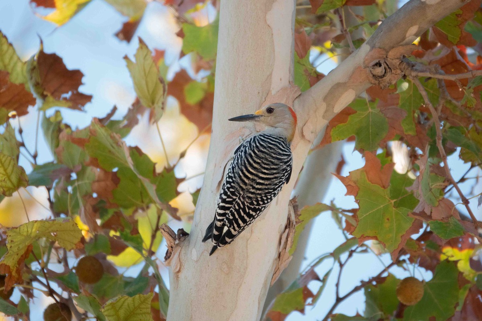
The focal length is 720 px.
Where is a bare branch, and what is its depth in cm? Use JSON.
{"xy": [443, 151], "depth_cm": 88.8}
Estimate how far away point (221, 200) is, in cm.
90.5
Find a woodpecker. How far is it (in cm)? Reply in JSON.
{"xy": [254, 173], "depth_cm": 97.3}
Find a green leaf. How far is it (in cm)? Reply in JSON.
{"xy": [148, 81], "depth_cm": 105.9}
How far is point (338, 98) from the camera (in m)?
0.90
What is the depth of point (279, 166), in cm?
96.3
